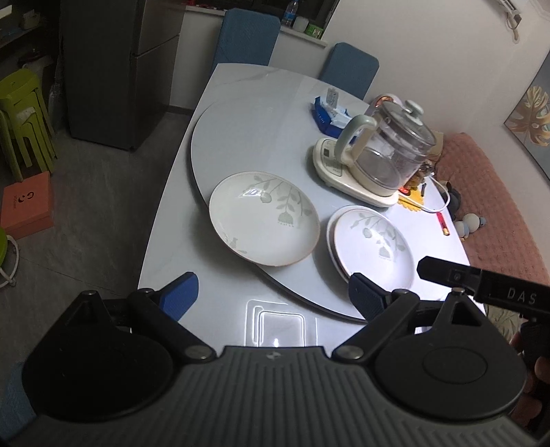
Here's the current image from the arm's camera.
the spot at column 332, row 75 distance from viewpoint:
153.3 centimeters
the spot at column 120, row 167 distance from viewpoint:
135.5 centimeters
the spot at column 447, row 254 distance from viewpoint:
58.3 centimeters
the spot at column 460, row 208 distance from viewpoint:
152.9 centimeters
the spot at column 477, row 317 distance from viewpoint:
6.8 centimeters
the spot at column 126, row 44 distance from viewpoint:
89.2 centimeters
